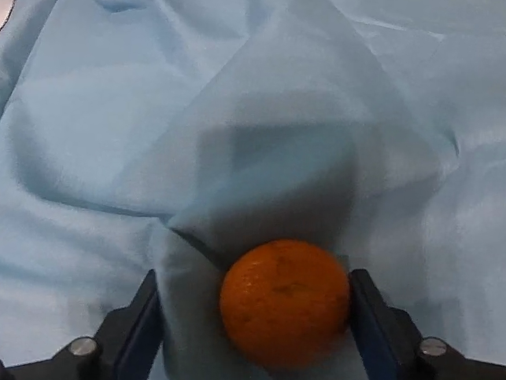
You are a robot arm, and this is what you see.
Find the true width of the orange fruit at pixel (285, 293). about 3.9 cm
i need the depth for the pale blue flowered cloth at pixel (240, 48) about 15.8 cm
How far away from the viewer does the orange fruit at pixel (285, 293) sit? about 9.8 cm
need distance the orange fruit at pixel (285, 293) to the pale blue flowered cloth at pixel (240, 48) about 11.4 cm
